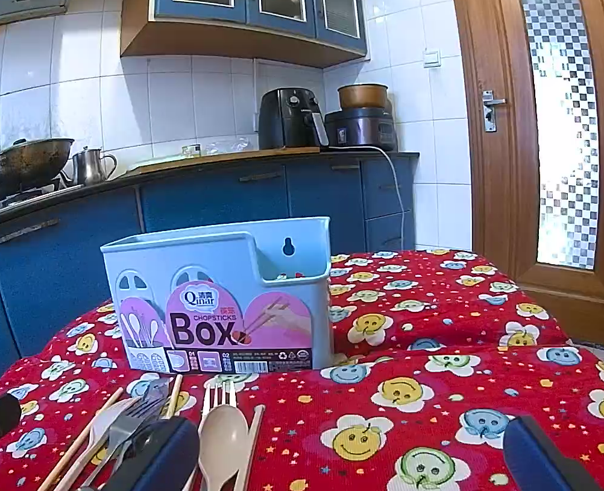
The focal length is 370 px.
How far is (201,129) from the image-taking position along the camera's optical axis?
1.462m

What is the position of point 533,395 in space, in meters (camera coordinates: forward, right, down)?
(0.181, 0.143, 0.089)

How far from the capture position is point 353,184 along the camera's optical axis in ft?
4.495

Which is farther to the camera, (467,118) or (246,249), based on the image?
(467,118)

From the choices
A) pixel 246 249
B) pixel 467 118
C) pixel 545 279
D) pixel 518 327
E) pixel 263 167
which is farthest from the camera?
pixel 467 118

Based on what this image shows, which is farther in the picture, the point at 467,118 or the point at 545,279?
the point at 467,118

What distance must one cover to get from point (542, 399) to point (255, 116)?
65.44 inches

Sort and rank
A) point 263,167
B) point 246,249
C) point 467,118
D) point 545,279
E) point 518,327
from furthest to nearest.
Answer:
point 467,118 > point 545,279 > point 263,167 > point 518,327 > point 246,249

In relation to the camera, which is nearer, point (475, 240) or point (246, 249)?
point (246, 249)

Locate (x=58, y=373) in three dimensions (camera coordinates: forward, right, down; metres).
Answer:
(0.299, -0.252, 0.112)

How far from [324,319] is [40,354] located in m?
0.366

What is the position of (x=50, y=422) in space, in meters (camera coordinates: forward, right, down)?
(0.219, -0.207, 0.125)

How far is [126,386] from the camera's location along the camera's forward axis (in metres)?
0.268

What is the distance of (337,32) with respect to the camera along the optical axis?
4.984 feet

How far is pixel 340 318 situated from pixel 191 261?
15.5cm

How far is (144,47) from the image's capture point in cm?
116.3

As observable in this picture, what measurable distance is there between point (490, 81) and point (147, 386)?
156.5 cm

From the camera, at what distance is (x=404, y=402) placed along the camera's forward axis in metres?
0.206

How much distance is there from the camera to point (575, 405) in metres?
0.160

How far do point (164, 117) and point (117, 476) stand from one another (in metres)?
1.487

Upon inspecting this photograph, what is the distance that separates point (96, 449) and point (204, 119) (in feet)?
4.809

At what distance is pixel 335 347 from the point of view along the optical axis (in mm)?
323

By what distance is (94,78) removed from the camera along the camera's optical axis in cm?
112.5
